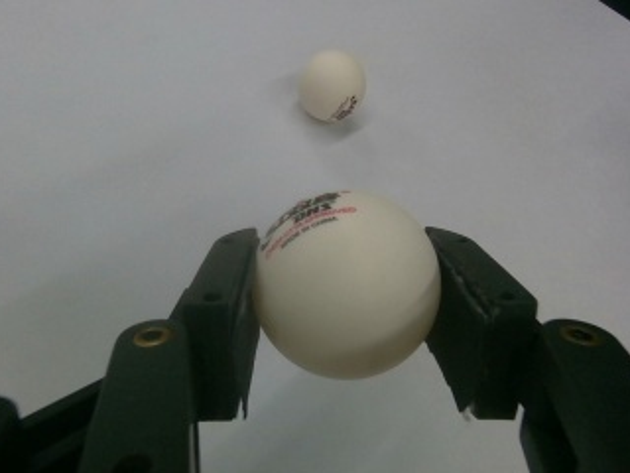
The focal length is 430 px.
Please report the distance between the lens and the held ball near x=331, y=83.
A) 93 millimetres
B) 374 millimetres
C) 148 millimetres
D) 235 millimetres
D
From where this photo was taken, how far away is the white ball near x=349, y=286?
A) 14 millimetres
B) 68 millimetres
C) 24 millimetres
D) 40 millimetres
B
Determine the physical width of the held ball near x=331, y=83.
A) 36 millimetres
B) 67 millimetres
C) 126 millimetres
A
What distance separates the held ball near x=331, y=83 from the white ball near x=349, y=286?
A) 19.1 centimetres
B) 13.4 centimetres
A
